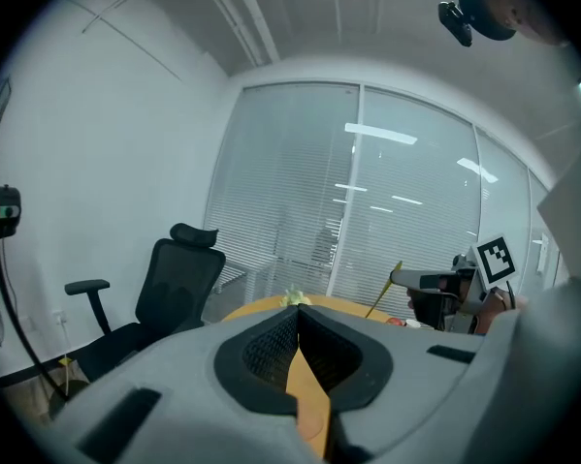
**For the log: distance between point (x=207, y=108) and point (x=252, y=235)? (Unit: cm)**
117 cm

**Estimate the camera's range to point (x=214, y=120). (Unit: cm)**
101 cm

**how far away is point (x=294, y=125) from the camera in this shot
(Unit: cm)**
95 cm

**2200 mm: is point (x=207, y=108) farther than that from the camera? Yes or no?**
no

